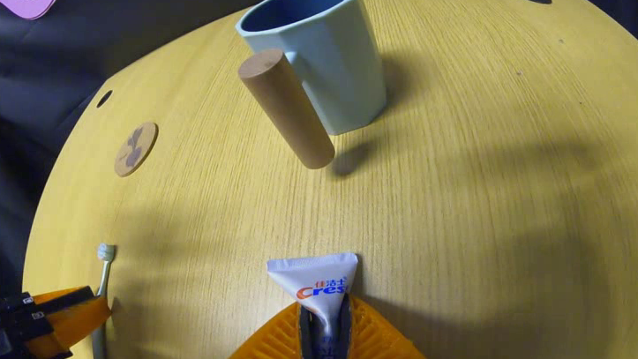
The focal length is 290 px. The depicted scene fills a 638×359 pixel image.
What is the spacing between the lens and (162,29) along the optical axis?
17.84 inches

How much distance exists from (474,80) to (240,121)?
204mm

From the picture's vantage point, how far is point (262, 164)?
0.698ft

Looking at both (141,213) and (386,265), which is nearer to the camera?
(386,265)

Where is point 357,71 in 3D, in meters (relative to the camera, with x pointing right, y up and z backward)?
(0.023, 0.073, -0.159)

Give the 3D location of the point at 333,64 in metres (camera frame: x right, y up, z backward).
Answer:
(0.008, 0.073, -0.147)

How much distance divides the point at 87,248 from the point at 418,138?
379 mm

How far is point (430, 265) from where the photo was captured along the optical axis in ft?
0.45

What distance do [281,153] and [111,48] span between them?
624 millimetres

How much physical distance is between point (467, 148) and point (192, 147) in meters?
0.24

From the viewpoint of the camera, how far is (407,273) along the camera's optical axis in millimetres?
140

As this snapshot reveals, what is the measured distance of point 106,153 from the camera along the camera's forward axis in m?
0.34

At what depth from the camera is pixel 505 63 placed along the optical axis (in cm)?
18.3

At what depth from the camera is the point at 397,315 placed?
130 mm

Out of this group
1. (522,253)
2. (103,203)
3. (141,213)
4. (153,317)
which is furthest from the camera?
(103,203)

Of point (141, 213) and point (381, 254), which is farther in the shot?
point (141, 213)

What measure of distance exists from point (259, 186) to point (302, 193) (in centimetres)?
3.6

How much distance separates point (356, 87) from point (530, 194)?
13.0 cm

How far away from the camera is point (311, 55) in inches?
5.42

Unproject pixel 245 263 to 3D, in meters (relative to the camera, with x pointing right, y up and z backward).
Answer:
(-0.049, -0.062, -0.176)

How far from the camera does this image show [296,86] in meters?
0.12

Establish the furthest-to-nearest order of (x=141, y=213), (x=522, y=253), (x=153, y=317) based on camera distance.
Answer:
(x=141, y=213), (x=153, y=317), (x=522, y=253)
